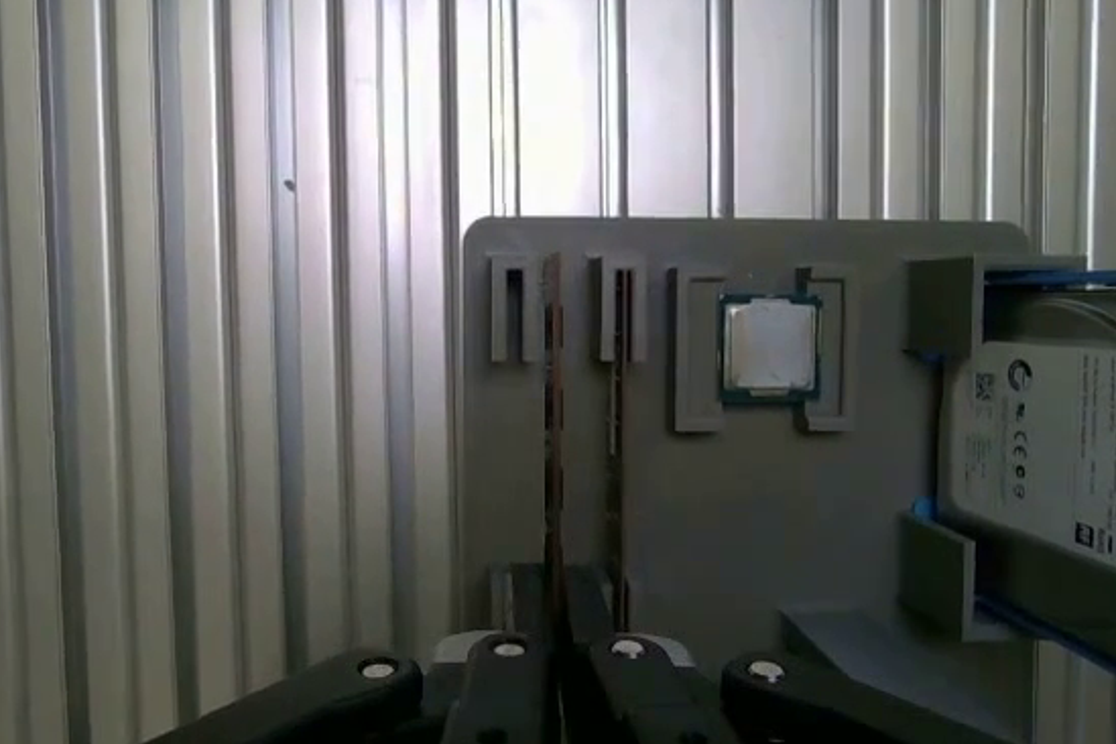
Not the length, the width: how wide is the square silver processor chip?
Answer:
3.2 centimeters or so.
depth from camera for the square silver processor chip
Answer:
I'd estimate 27.4 centimeters.
